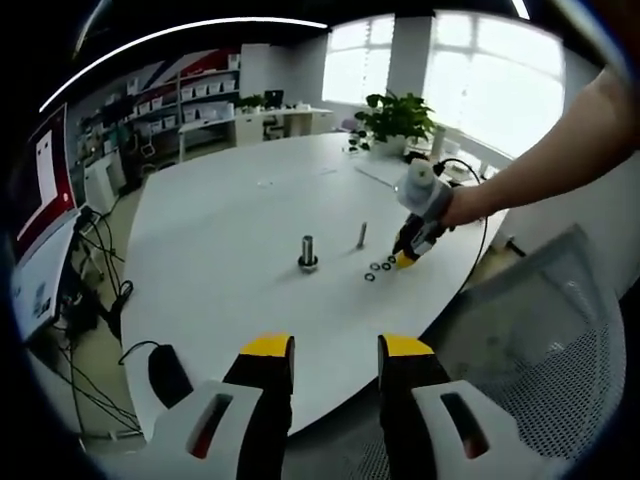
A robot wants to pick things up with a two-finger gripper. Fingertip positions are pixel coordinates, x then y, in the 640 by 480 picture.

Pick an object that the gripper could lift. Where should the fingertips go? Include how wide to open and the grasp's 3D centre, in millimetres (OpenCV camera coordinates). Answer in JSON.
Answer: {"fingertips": [[294, 258], [320, 247]], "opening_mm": 51, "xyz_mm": [-40, 14, 361]}

